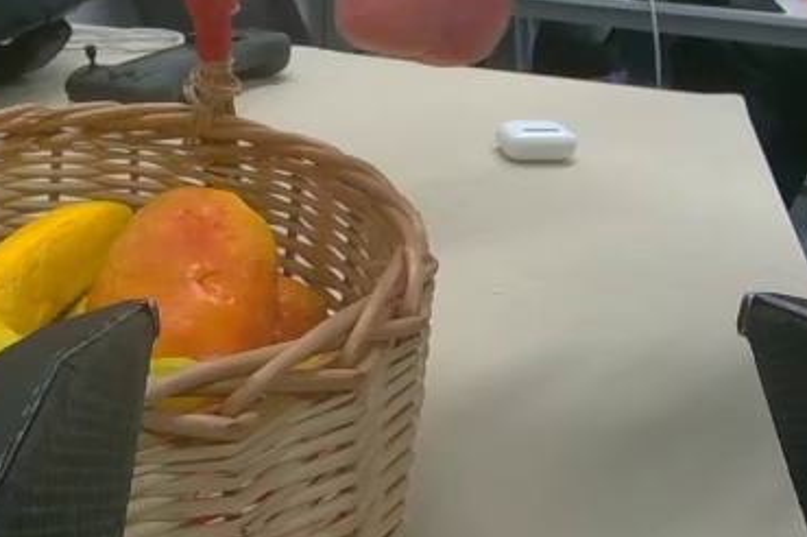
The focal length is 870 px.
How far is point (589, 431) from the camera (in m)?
0.342
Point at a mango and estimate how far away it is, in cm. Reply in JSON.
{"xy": [195, 254], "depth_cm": 26.1}
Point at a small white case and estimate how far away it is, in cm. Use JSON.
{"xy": [524, 140], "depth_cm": 60.4}
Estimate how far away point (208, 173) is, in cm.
34.2
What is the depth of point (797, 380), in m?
0.090
